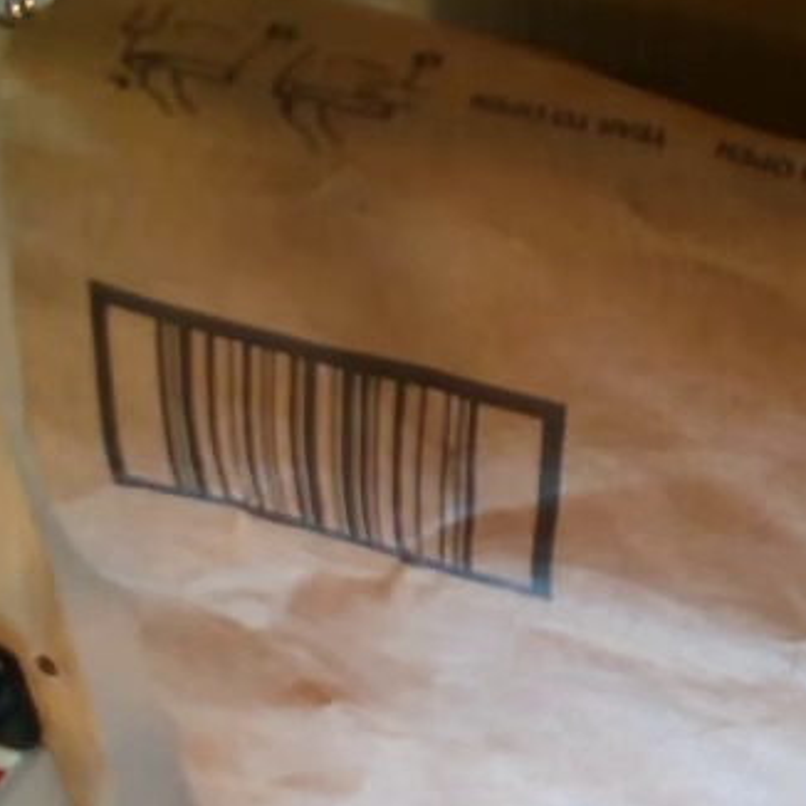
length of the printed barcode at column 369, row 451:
7.3 centimeters
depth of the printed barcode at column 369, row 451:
21.8 centimeters
